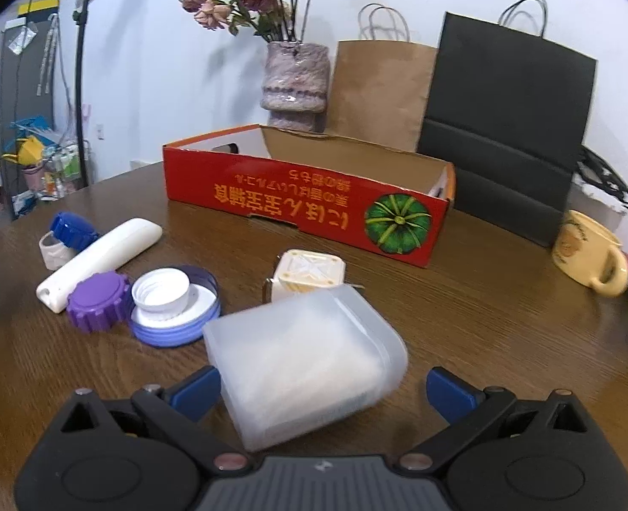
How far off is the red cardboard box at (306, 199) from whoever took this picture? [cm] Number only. 29.9
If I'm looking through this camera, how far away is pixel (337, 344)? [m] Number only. 0.138
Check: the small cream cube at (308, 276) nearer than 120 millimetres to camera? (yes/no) no
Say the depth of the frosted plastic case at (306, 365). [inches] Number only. 5.1
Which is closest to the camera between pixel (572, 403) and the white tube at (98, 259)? pixel (572, 403)
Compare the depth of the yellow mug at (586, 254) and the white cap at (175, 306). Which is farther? yellow mug
